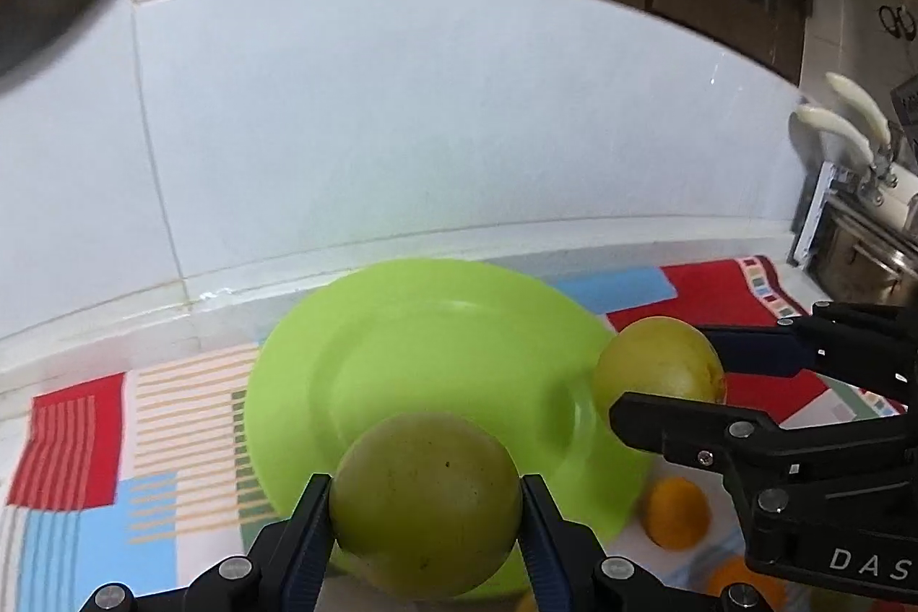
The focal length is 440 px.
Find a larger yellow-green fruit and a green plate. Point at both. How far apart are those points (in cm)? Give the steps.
Larger yellow-green fruit: at (424, 494), depth ≈ 9.0 cm
Green plate: at (476, 341), depth ≈ 28.0 cm
Difference in the image plane ≈ 5.5 cm
Depth difference = 28.0 - 9.0 = 19.0 cm
Straight-line distance = √(difference in the image plane² + depth difference²) = √(5.5² + 19.0²) = 19.8 cm
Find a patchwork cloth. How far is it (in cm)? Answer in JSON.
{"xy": [135, 485], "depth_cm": 20.9}
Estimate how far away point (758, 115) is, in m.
0.32
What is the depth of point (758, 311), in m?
0.35
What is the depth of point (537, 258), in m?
0.33
